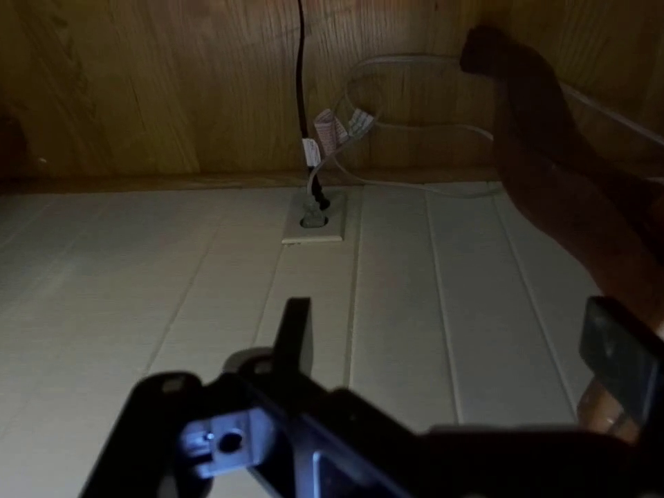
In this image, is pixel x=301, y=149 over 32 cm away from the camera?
yes

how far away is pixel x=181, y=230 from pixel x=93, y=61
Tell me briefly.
About 22.9 cm, straight-line.

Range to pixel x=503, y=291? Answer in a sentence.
It's about 46.7 cm away.

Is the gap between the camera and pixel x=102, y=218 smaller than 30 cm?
no

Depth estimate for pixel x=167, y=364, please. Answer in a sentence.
That's 42.5 cm.

